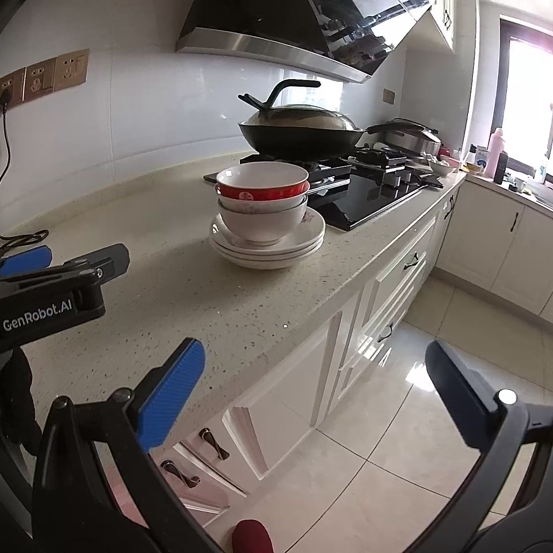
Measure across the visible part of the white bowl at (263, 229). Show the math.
True span ~ 8.6 cm
Opposite edges: (225, 224), (301, 221)
Span in the image = sqrt((301 - 225)**2 + (224 - 221)**2) = 76 px
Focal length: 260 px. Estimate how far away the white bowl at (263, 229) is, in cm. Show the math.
Distance from the camera = focal length * true span / span in the image = 260 * 8.6 / 76 = 29.4 cm
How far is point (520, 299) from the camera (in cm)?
128.6
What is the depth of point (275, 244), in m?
0.303
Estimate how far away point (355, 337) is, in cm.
56.2
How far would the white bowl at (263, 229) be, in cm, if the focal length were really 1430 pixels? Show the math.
Distance from the camera = focal length * true span / span in the image = 1430 * 8.6 / 76 = 161.8 cm
